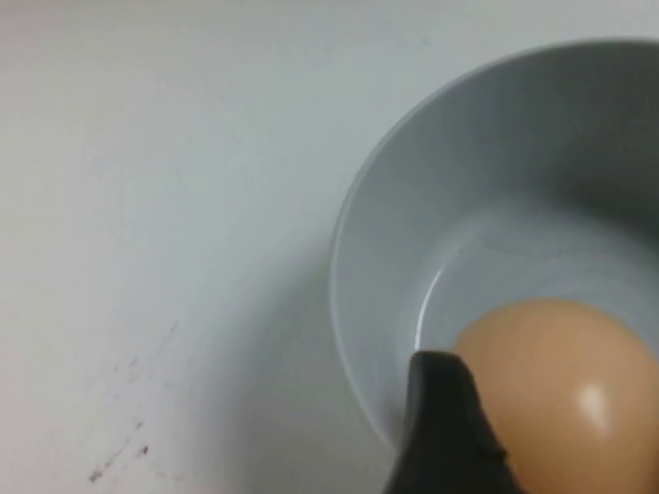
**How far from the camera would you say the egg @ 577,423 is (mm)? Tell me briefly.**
The egg @ 577,423 appears at a camera distance of 148 millimeters.

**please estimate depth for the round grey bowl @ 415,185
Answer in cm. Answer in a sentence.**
Along the camera's viewing axis, the round grey bowl @ 415,185 is 19.5 centimeters out.

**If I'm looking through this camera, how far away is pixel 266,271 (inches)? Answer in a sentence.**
The estimated depth of pixel 266,271 from the camera is 9.0 inches.

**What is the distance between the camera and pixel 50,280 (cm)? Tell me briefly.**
From the lens, pixel 50,280 is about 24.2 centimeters away.

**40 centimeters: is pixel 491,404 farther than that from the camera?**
no

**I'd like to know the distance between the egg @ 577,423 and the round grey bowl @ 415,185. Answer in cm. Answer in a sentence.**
The segment joining the egg @ 577,423 and the round grey bowl @ 415,185 has a length of 7.2 centimeters.

